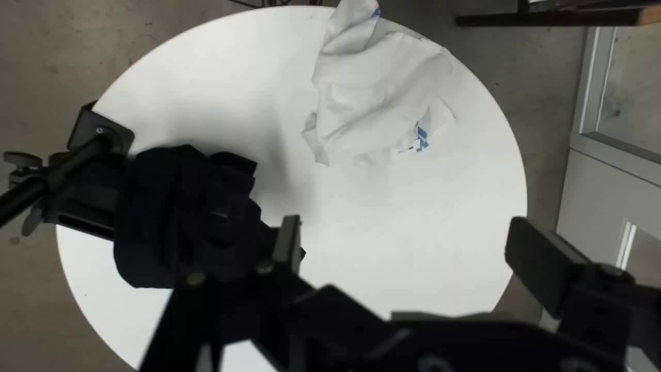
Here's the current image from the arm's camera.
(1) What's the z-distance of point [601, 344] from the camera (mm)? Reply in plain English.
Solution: The picture puts point [601, 344] at a depth of 82 mm.
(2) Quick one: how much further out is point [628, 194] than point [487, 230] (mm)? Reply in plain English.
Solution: Relative to the camera, point [628, 194] is deeper than point [487, 230] by 454 mm.
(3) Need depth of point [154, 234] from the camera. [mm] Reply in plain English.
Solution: Measured from the camera, point [154, 234] is 420 mm away.
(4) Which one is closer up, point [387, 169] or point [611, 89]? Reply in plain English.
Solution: Comparing how far point [387, 169] and point [611, 89] are from the camera, the nearer is point [387, 169].
